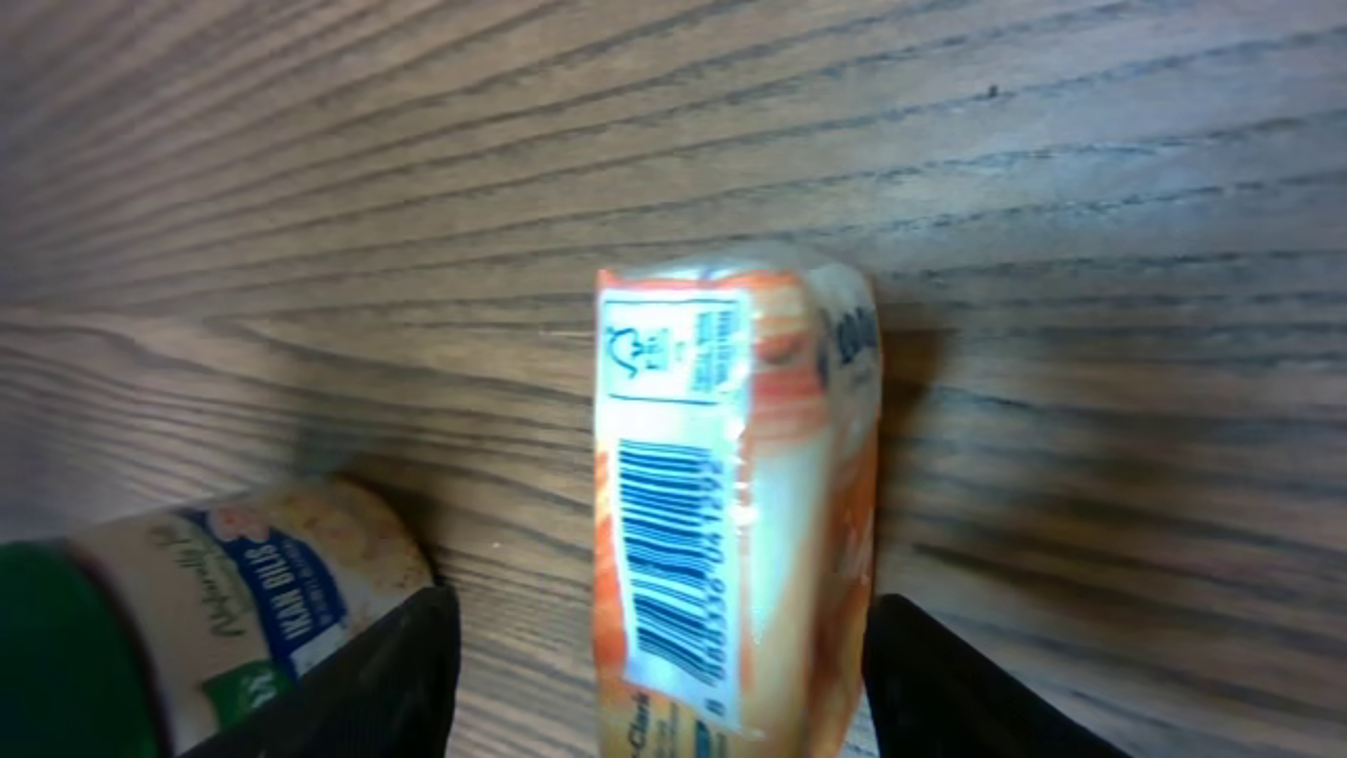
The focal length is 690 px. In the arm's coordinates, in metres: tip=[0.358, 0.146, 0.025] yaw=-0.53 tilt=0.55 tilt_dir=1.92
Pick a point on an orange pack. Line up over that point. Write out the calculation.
Orange pack: at (735, 485)
Spot straight below the gripper: (666, 627)
Offset right in the picture ≈ 0.016 m
Offset up in the picture ≈ 0.026 m
Picture right, in the arm's axes = (cos(yaw), sin(yaw)) = (cos(-0.53), sin(-0.53)) = (0.863, -0.506)
Picture up, in the arm's axes = (-sin(yaw), cos(yaw)) = (0.506, 0.863)
Move = offset right × picture right + offset up × picture up = 0.016 × (0.863, -0.506) + 0.026 × (0.506, 0.863) = (0.027, 0.014) m
New position = tip + move = (0.358, 0.146) + (0.027, 0.014) = (0.385, 0.160) m
Length of the move = √(0.027² + 0.014²) = 0.030 m
Lined up to begin with (within 0.02 m)? 0.030 ≥ 0.02, so no
